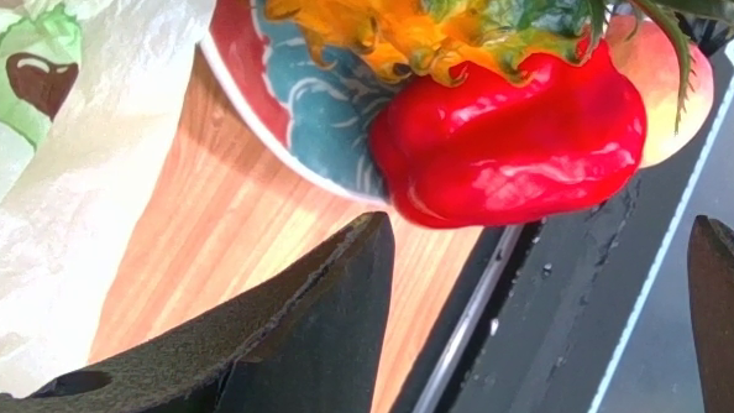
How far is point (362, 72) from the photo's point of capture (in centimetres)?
28.9

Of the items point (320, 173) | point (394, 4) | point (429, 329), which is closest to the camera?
point (394, 4)

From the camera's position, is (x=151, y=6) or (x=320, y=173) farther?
(x=320, y=173)

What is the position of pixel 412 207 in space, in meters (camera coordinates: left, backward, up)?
(-0.017, -0.281, 0.000)

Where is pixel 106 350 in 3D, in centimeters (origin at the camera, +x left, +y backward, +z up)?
(7.7, -27.2, -4.3)

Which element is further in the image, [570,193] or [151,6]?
[570,193]

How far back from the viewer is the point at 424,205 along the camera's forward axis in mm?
273

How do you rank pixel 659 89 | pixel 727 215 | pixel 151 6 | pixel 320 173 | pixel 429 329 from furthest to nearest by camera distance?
pixel 727 215 > pixel 429 329 > pixel 659 89 > pixel 320 173 > pixel 151 6

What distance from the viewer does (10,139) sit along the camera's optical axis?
188mm

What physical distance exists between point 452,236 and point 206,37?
169mm

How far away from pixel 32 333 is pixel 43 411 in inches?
5.37

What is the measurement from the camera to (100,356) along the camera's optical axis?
272mm

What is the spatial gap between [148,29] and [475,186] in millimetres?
108

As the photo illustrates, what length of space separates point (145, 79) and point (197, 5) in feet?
0.078

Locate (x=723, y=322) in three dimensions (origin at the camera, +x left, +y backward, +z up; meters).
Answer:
(-0.053, -0.114, -0.018)

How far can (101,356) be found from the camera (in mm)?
271

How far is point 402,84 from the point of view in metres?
0.299

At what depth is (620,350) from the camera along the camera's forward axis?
0.479 metres

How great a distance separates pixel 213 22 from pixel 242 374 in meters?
0.165

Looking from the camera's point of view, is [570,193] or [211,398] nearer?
[211,398]

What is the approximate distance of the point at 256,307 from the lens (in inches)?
4.16

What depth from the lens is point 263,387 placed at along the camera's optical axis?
0.087 metres

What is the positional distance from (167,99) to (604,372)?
33.5cm
